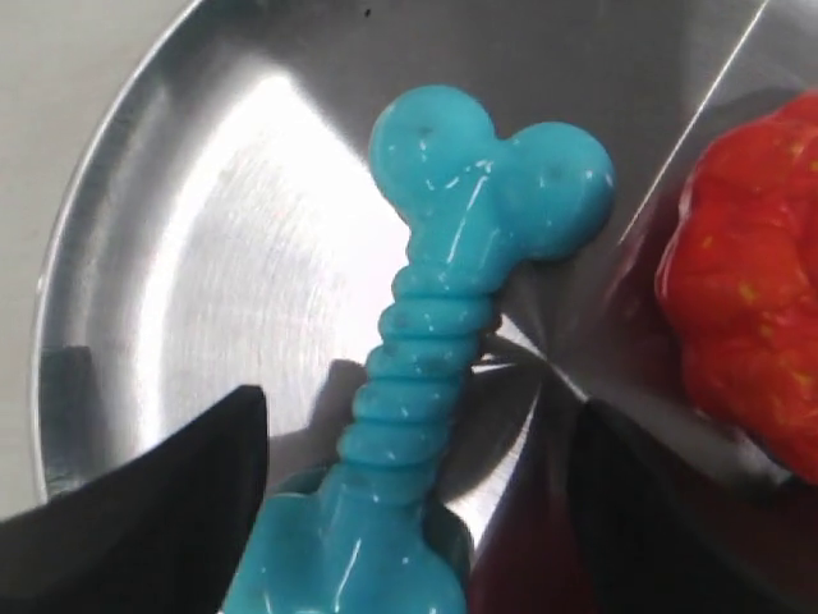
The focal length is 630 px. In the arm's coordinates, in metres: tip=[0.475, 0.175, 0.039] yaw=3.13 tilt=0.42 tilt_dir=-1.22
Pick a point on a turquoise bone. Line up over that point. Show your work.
Turquoise bone: pixel (441, 321)
Spot straight below the gripper: (426, 436)
Gap right in the image ≈ 0.003 m
Gap up in the image ≈ 0.025 m
Image right, in the arm's axes = (cos(yaw), sin(yaw)) = (cos(3.13), sin(3.13)) = (-1.000, 0.012)
Image up, in the arm's axes = (-sin(yaw), cos(yaw)) = (-0.012, -1.000)
Move = gap right × image right + gap up × image up = 0.003 × (-1.000, 0.012) + 0.025 × (-0.012, -1.000) = (-0.003, -0.025) m
New position = tip + move = (0.475, 0.175) + (-0.003, -0.025) = (0.472, 0.150) m
Distance to move = √((-0.003)² + (-0.025)²) = 0.025 m
Lined up to begin with (within 0.02 m)? 0.025 ≥ 0.02, so no
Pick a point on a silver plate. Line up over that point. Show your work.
Silver plate: pixel (219, 244)
Spot straight below the gripper: (426, 436)
Gap right in the image ≈ -0.060 m
Gap up in the image ≈ 0.043 m
Image right, in the arm's axes = (cos(yaw), sin(yaw)) = (cos(3.13), sin(3.13)) = (-1.000, 0.012)
Image up, in the arm's axes = (-sin(yaw), cos(yaw)) = (-0.012, -1.000)
Move = gap right × image right + gap up × image up = -0.060 × (-1.000, 0.012) + 0.043 × (-0.012, -1.000) = (0.059, -0.044) m
New position = tip + move = (0.475, 0.175) + (0.059, -0.044) = (0.534, 0.131) m
Distance to move = √(0.059² + (-0.044)²) = 0.074 m
Lined up to begin with (within 0.02 m)? 0.074 ≥ 0.02, so no
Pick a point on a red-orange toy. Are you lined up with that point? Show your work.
Red-orange toy: pixel (748, 294)
Spot straight below the gripper: (426, 436)
Gap right in the image ≈ 0.062 m
Gap up in the image ≈ 0.033 m
Image right, in the arm's axes = (cos(yaw), sin(yaw)) = (cos(3.13), sin(3.13)) = (-1.000, 0.012)
Image up, in the arm's axes = (-sin(yaw), cos(yaw)) = (-0.012, -1.000)
Move = gap right × image right + gap up × image up = 0.062 × (-1.000, 0.012) + 0.033 × (-0.012, -1.000) = (-0.062, -0.032) m
New position = tip + move = (0.475, 0.175) + (-0.062, -0.032) = (0.413, 0.143) m
Distance to move = √((-0.062)² + (-0.032)²) = 0.070 m
Lined up (within 0.02 m)? 0.070 ≥ 0.02, so no
